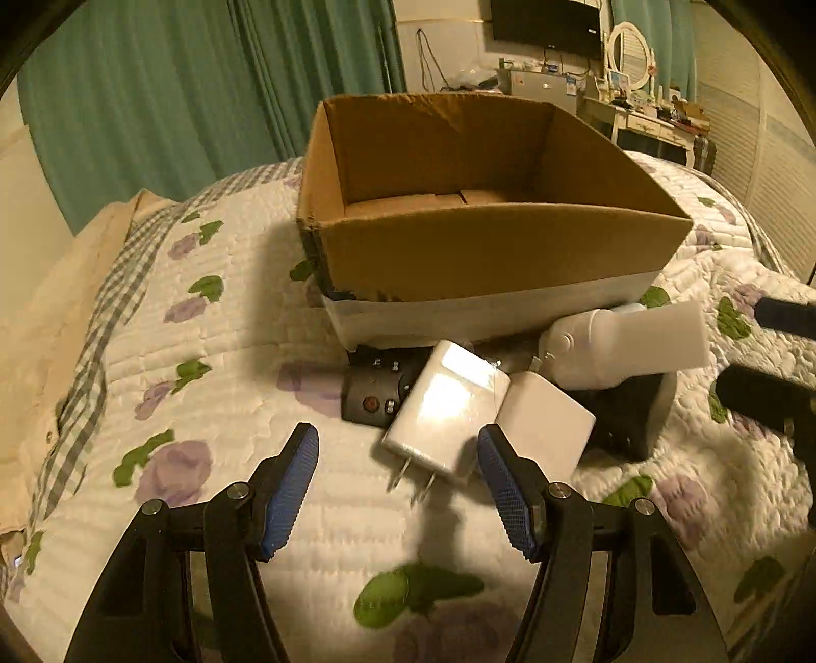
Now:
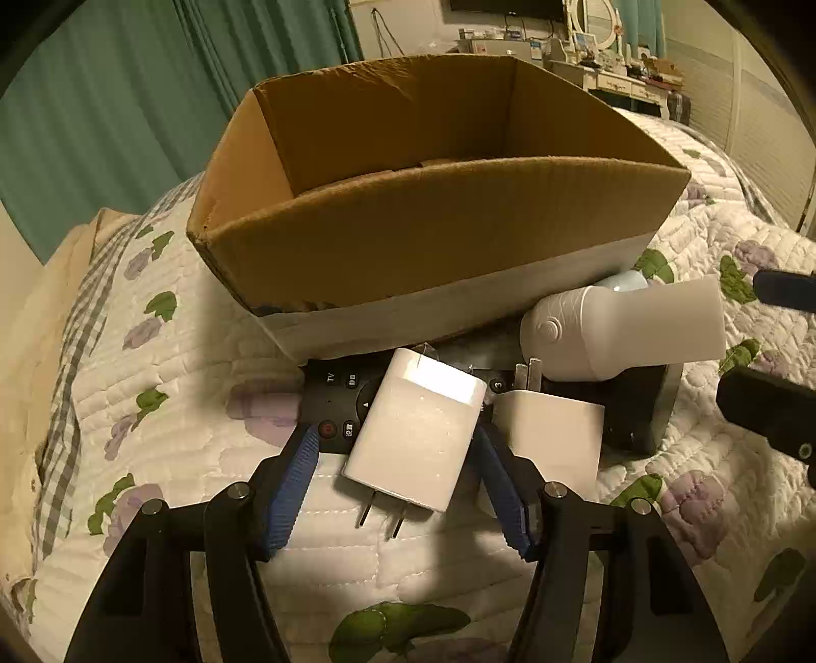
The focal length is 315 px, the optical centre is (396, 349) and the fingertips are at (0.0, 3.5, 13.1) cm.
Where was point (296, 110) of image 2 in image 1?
[359, 128]
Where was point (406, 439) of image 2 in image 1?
[440, 418]
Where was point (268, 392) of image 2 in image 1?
[316, 371]
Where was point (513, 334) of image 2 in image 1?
[532, 347]
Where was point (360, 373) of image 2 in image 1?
[402, 362]
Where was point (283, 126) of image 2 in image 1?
[345, 140]
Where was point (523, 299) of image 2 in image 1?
[543, 317]
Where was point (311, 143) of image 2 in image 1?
[368, 160]
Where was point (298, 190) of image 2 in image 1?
[349, 200]
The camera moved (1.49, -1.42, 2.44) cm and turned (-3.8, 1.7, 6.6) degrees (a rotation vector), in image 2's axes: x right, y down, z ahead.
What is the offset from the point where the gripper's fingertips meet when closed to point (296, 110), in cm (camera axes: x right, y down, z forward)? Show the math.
In image 1: (359, 128)
Lens distortion: too large to triangulate
Estimated depth ≈ 17.6 cm
Right of the camera ≈ -7.5 cm
Down from the camera ≈ -17.8 cm
From the fingertips = (right, down, depth) - fingertips = (-7.5, -17.8, 17.6) - (0.0, 3.5, 13.1) = (-7.5, -21.3, 4.5) cm
Between the fingers? no
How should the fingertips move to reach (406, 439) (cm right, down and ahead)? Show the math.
In image 1: (440, 418)
Lens distortion: small
With the camera's turn undone = (440, 418) rotated by (3.8, -1.7, -6.6) degrees = (436, 391)
Shift in y = 391 - 439 = -48 px
Pixels from centre = 391 - 349 = 42 px
Depth = (focal length × move down - pixels from centre × move ahead) / shift = (315 × (-1.42) - 42 × 2.44) / (-48) = (-447.3 - 102.48) / (-48) = -549.78 / (-48) = 11.5 cm
Right of the camera = (x - centre x) × depth / focal length = (406 - 396) × 11.5 / 315 = 0.4 cm
Down from the camera = (y - centre y) × depth / focal length = (439 - 349) × 11.5 / 315 = 3.3 cm
From the fingertips = (right, down, depth) - fingertips = (0.4, 3.3, 11.5) - (0.0, 3.5, 13.1) = (0.4, -0.2, -1.6) cm
Between the fingers? yes
